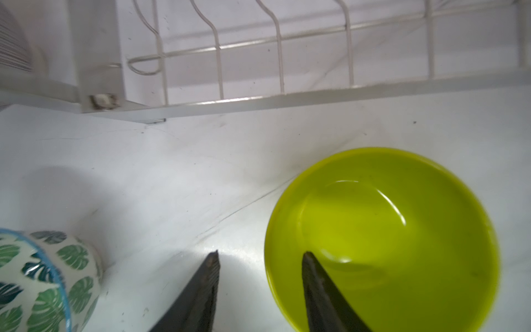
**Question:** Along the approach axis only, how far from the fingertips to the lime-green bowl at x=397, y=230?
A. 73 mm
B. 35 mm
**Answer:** B. 35 mm

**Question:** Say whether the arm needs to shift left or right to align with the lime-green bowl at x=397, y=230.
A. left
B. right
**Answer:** B. right

